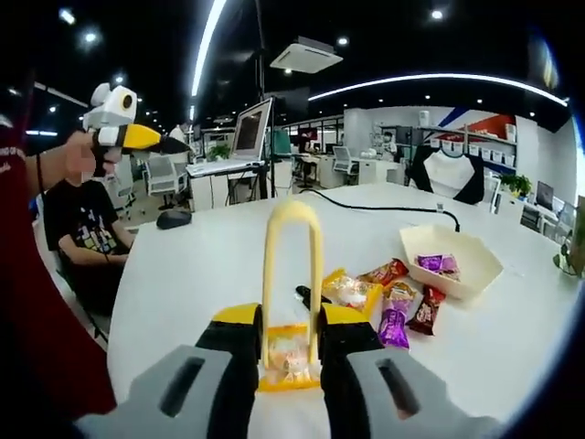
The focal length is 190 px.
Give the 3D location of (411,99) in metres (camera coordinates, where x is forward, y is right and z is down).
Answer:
(3.679, 3.301, -3.221)

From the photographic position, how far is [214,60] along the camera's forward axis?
241.0 cm

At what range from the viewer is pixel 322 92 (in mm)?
4170

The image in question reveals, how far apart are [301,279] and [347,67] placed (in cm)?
440.5

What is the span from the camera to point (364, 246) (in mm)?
327

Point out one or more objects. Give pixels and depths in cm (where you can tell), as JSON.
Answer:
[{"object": "yellow-edged snack", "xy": [287, 358], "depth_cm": 12.5}, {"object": "bowl", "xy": [454, 259]}]

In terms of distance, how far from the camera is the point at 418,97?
3.480 m

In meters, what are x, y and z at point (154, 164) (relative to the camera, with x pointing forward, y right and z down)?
(2.072, -1.834, -0.734)

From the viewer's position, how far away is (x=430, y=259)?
8.83 inches

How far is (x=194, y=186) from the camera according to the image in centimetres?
187.0

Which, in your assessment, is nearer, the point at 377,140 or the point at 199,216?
the point at 199,216

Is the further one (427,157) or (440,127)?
(440,127)

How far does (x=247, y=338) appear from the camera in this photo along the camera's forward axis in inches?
2.68

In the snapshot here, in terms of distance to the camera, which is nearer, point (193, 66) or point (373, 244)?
point (373, 244)

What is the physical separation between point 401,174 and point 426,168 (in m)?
3.073

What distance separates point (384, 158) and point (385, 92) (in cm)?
224.3

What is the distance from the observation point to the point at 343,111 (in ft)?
16.644

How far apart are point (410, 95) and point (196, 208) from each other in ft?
18.334
